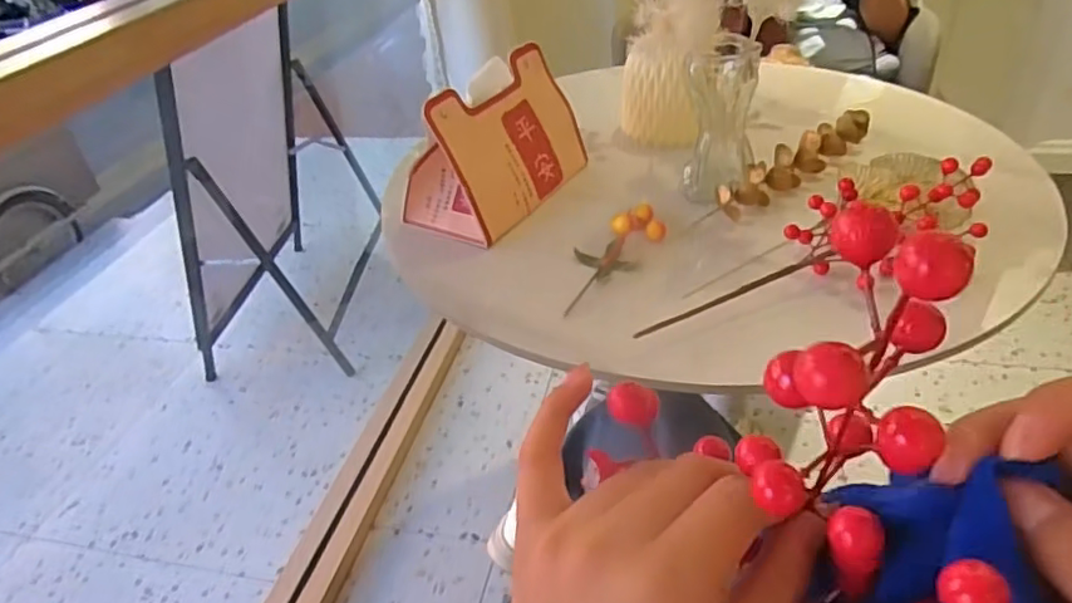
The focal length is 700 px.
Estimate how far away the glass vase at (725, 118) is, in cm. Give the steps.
Edges: (727, 33), (715, 201)
Real size ~ 16.7 cm
Size in the image = sqrt((727 - 715)**2 + (201 - 33)**2) = 168 px
Distance = focal length * real size / size in the image = 700 * 16.7 / 168 = 69.6 cm
